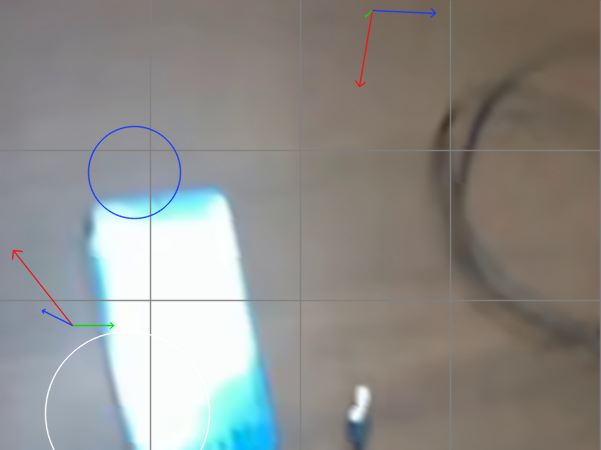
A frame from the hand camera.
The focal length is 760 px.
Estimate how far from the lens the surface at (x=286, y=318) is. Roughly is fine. ~47cm
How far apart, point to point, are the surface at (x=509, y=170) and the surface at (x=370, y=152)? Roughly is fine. ~11cm
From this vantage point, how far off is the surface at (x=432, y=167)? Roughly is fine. ~53cm
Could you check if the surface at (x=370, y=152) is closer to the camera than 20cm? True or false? false
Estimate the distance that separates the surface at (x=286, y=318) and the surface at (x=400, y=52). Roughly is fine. ~21cm
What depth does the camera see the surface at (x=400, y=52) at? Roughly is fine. ~54cm
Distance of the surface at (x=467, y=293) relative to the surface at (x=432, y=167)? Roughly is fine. ~9cm
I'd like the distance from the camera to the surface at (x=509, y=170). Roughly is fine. ~55cm
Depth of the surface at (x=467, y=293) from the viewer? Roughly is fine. ~52cm
